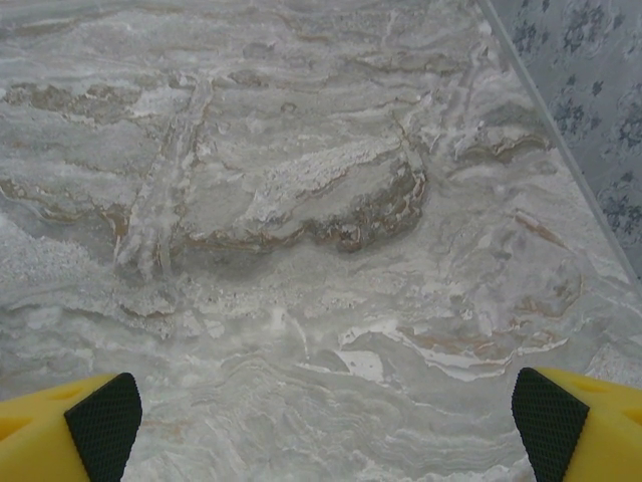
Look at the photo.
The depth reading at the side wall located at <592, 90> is 15 inches.
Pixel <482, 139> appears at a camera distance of 14 inches.
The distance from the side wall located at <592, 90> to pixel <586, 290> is 8 inches.
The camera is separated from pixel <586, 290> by 12 inches.
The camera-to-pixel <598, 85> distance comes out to 14 inches.
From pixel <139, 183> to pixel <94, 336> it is 5 inches.
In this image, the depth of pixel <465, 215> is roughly 13 inches.
